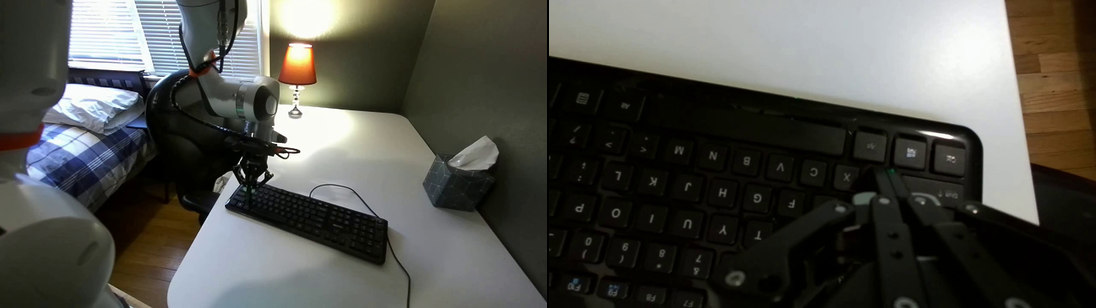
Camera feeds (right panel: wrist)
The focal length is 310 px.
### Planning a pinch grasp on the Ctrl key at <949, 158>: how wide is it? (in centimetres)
about 1.9 cm

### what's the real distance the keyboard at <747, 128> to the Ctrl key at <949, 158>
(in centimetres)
about 11.8 cm

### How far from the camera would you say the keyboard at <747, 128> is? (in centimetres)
about 17.9 cm

